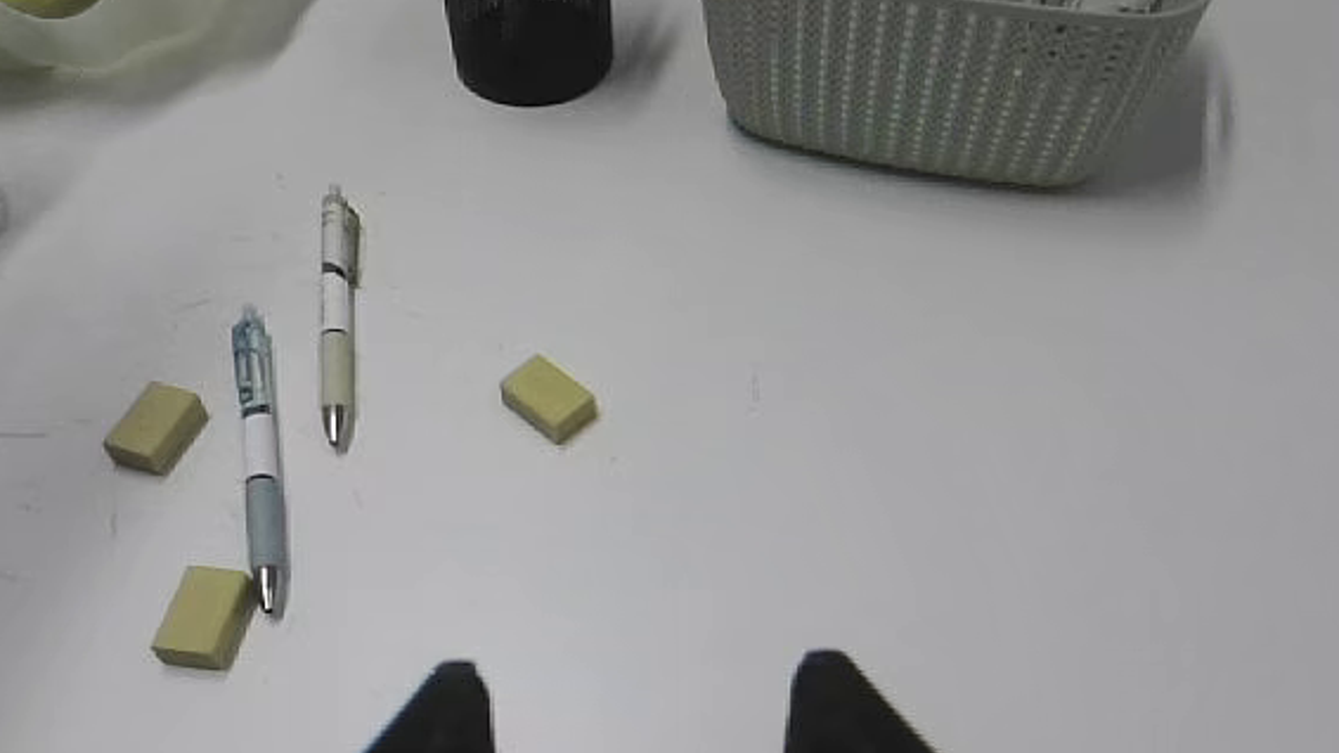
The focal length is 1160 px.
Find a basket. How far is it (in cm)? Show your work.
Location: (959, 79)
Opposite edges: (720, 85), (1158, 85)
Size in pixels = 1158 − 720 = 438 px
True size ≈ 17.1 cm
Depth = focal length × true size / size in pixels = 1160 × 17.1 / 438 = 45.3 cm
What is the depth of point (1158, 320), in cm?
44.0
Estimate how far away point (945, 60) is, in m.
0.44
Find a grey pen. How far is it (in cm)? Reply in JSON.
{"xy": [254, 349], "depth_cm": 43.9}
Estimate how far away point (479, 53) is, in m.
0.52
